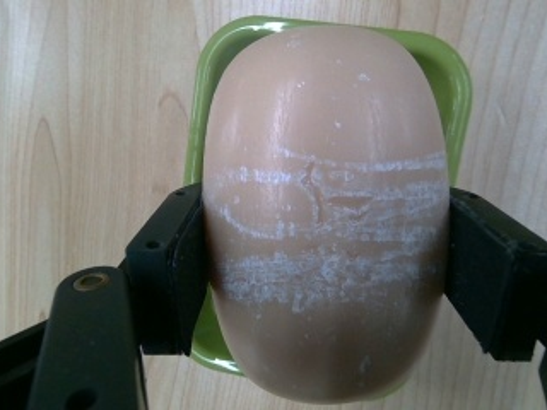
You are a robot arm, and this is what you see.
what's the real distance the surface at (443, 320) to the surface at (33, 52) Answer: Roughly 221 millimetres
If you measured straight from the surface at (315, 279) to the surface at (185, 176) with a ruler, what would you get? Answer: Roughly 78 millimetres
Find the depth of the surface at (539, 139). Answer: Roughly 143 millimetres
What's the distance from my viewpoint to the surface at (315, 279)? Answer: Roughly 66 millimetres
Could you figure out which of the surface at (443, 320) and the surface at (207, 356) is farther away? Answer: The surface at (443, 320)
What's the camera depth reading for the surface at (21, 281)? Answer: Roughly 189 millimetres
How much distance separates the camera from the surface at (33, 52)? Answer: Roughly 173 millimetres
